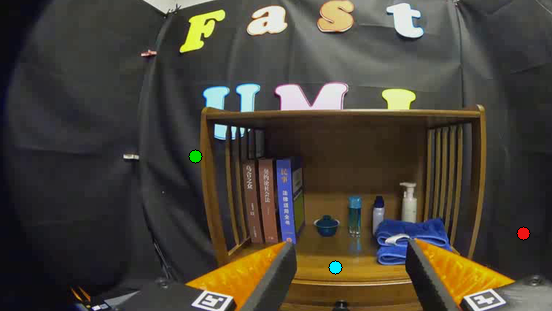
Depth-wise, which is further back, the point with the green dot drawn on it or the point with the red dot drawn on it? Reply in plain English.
The point with the green dot drawn on it is deeper.

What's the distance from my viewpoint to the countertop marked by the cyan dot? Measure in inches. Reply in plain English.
It's about 18.8in away.

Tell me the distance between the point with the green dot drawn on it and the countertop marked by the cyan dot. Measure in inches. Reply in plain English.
Approximately 39.3in.

